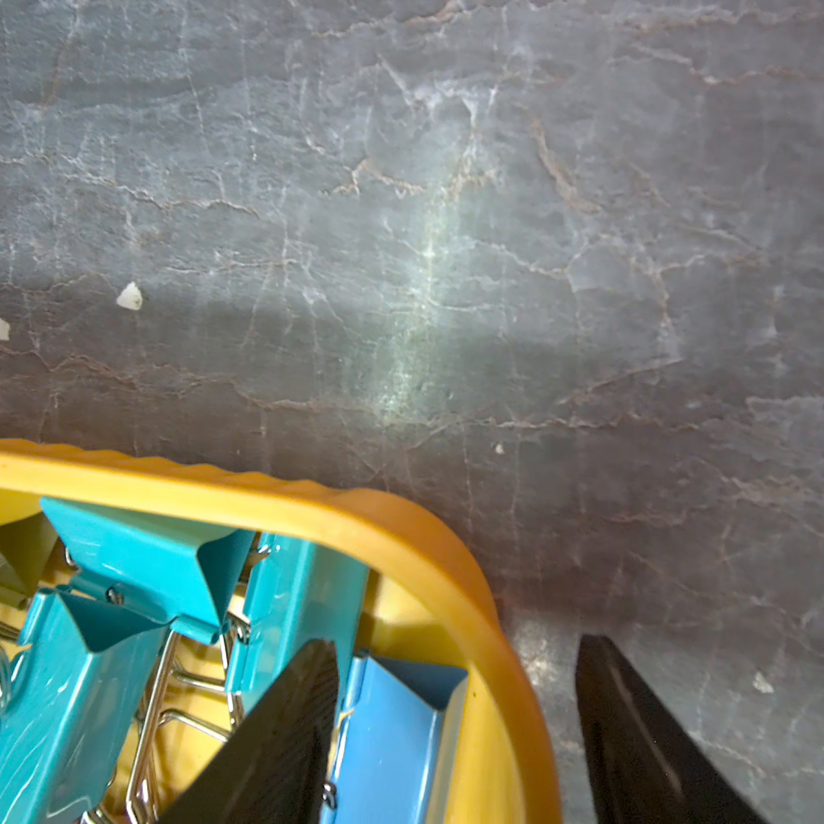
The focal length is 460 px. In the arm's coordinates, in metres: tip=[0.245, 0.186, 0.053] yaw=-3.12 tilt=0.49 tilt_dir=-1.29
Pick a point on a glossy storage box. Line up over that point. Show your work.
Glossy storage box: at (433, 564)
Going straight down, the gripper lands at: (473, 587)
Gap right in the image ≈ 0.000 m
Gap up in the image ≈ 0.027 m
Image right, in the arm's axes = (cos(yaw), sin(yaw)) = (cos(-3.12), sin(-3.12)) = (-1.000, -0.022)
Image up, in the arm's axes = (-sin(yaw), cos(yaw)) = (0.022, -1.000)
Move = gap right · image right + gap up · image up = 0.000 · (-1.000, -0.022) + 0.027 · (0.022, -1.000) = (0.001, -0.027) m
Goal = tip + move = (0.245, 0.186) + (0.001, -0.027) = (0.246, 0.159) m
Distance to move = √(0.001² + (-0.027)²) = 0.027 m
Lined up already (within 0.02 m)? 0.027 ≥ 0.02, so no
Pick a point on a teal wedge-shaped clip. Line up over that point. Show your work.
Teal wedge-shaped clip: at (44, 770)
Going straight down, the gripper lands at: (473, 587)
Gap right in the image ≈ -0.103 m
Gap up in the image ≈ -0.035 m
Image right, in the arm's axes = (cos(yaw), sin(yaw)) = (cos(-3.12), sin(-3.12)) = (-1.000, -0.022)
Image up, in the arm's axes = (-sin(yaw), cos(yaw)) = (0.022, -1.000)
Move = gap right · image right + gap up · image up = -0.103 · (-1.000, -0.022) + (-0.035) · (0.022, -1.000) = (0.102, 0.037) m
Goal = tip + move = (0.245, 0.186) + (0.102, 0.037) = (0.347, 0.223) m
Distance to move = √(0.102² + 0.037²) = 0.109 m
Lined up already (within 0.02 m)? 0.109 ≥ 0.02, so no
